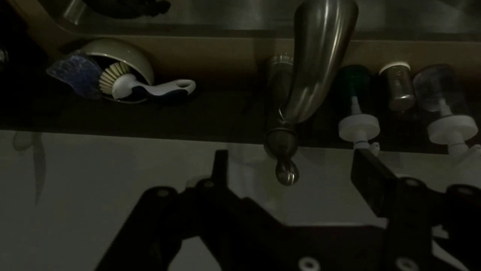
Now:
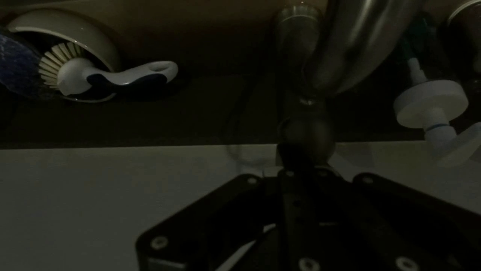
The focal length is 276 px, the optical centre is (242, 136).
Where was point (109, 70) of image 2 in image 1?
[148, 83]
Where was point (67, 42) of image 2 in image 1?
[119, 62]
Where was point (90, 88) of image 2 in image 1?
[130, 94]
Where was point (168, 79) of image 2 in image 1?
[188, 93]
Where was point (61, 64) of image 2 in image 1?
[116, 77]
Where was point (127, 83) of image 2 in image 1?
[160, 94]
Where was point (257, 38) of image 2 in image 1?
[254, 70]
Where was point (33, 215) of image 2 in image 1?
[80, 183]
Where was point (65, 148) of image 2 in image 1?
[104, 135]
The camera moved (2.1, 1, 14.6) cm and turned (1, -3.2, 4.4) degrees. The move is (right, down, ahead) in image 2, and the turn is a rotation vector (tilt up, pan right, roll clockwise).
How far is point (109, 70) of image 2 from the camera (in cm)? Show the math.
In image 1: (148, 83)
Lens distortion: small
Without the rotation = (148, 83) rotated by (-1, 3.2, -4.4) degrees = (162, 95)
Shift in x = 162 - 109 = 53 px
Pixels from centre = 162 - 242 = -80 px
Depth = (focal length · move right - pixels from centre · move ahead) / shift = (276 · 2.1 - (-80) · 14.6) / 53 = (579.6 - (-1168)) / 53 = 1747.6 / 53 = 33.0 cm
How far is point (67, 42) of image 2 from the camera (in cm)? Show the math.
In image 1: (119, 62)
Lens distortion: small
Without the rotation = (119, 62) rotated by (-1, 3.2, -4.4) degrees = (133, 78)
Shift in x = 133 - 67 = 66 px
Pixels from centre = 133 - 242 = -109 px
Depth = (focal length · move right - pixels from centre · move ahead) / shift = (276 · 2.1 - (-109) · 14.6) / 66 = (579.6 - (-1591.4)) / 66 = 2171 / 66 = 32.9 cm
